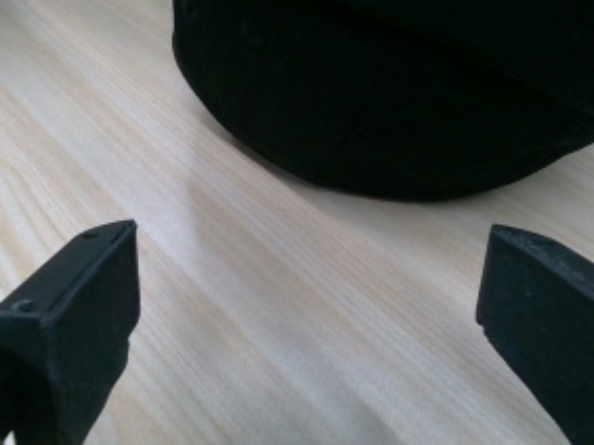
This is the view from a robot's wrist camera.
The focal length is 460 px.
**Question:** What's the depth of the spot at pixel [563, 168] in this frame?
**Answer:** Roughly 0.203 m

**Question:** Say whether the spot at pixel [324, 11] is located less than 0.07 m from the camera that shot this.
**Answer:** No

